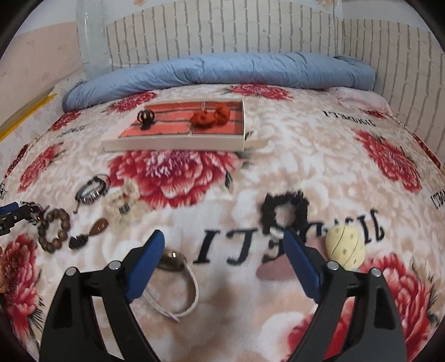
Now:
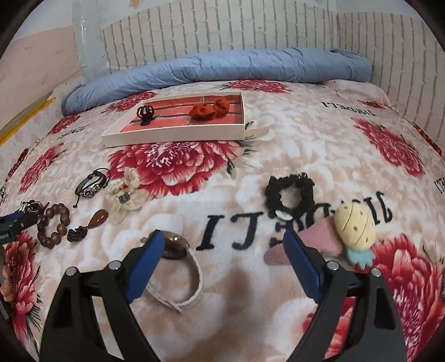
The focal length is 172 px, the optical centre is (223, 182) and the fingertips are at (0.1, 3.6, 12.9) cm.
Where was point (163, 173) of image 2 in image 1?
[163, 183]
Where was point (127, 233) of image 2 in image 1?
[127, 243]
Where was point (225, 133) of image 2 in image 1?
[225, 144]
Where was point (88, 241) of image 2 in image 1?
[89, 248]
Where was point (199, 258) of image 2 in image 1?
[195, 272]
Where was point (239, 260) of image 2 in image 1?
[233, 275]
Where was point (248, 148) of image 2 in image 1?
[246, 160]
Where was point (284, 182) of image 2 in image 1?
[279, 200]
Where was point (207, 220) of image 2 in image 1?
[204, 235]
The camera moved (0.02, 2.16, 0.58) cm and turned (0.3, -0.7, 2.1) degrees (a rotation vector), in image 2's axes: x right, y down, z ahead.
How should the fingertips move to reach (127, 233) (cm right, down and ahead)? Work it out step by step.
Match in image 1: (127, 243)
Lens distortion: too large to triangulate
Depth by eye: about 18.3 cm
Right of the camera: about -11.8 cm
Down from the camera: about 6.3 cm
Offset = (right, down, depth) - fingertips = (-11.8, 6.3, 18.3) - (0.1, 3.6, 12.9) = (-11.9, 2.7, 5.4) cm
Is that point where the fingertips would close? no
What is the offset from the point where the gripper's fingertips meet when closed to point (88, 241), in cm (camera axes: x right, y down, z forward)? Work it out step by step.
Match in image 1: (89, 248)
Lens distortion: too large to triangulate
Depth by eye: about 17.0 cm
Right of the camera: about -18.3 cm
Down from the camera: about 8.0 cm
Offset = (right, down, depth) - fingertips = (-18.3, 8.0, 17.0) - (0.1, 3.6, 12.9) = (-18.4, 4.4, 4.1) cm
Is that point where the fingertips would close? no
